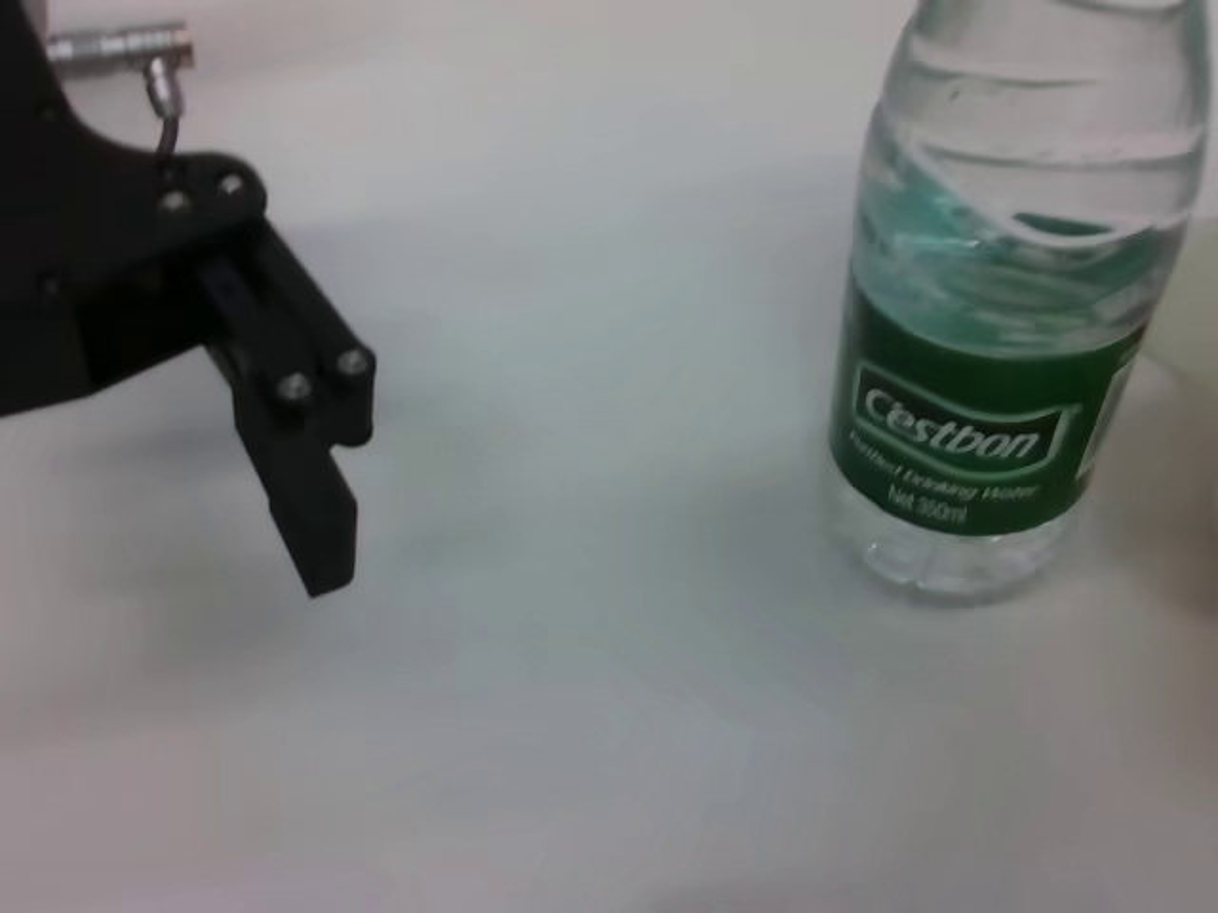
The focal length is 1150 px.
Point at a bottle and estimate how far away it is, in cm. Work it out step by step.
Location: (1009, 341)
Endpoints: (850, 273), (1154, 311)
Apparent size = √((1154 − 850)² + (311 − 273)²) = 306 px
Actual size ≈ 5.5 cm
Distance = focal length × actual size ÷ apparent size = 1150 × 5.5 ÷ 306 = 20.7 cm
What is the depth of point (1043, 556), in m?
0.27
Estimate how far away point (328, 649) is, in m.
0.27
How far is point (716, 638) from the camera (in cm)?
26.8
